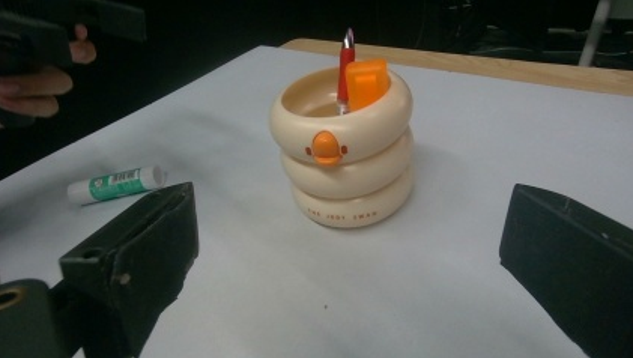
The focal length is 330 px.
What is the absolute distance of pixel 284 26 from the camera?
44.82 inches

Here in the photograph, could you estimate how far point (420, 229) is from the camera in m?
0.246

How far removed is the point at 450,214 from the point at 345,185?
91 millimetres

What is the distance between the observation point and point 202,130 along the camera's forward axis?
43.5cm

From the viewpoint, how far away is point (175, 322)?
22.8 cm

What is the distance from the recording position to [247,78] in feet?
1.773

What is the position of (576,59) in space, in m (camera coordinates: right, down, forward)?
(1.194, -0.549, 1.494)

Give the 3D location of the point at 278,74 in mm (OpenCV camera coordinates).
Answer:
(-61, -169, 528)

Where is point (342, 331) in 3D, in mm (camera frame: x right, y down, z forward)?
(16, 94, 200)

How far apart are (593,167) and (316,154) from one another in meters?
0.225

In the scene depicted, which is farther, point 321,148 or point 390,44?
point 390,44

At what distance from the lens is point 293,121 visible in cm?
20.9

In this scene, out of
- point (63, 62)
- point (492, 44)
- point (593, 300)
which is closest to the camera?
point (593, 300)

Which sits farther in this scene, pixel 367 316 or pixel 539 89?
pixel 539 89

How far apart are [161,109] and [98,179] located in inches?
8.12

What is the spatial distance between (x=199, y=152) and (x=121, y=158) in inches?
4.54

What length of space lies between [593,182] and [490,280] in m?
0.123

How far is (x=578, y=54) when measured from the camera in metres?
1.520

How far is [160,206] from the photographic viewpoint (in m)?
0.073

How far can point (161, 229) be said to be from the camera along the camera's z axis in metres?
0.070

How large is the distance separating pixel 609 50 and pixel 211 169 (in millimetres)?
1897

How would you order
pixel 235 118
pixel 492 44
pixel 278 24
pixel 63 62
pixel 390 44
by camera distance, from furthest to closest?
pixel 492 44 > pixel 390 44 > pixel 278 24 > pixel 235 118 > pixel 63 62

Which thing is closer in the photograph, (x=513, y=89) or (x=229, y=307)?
(x=229, y=307)
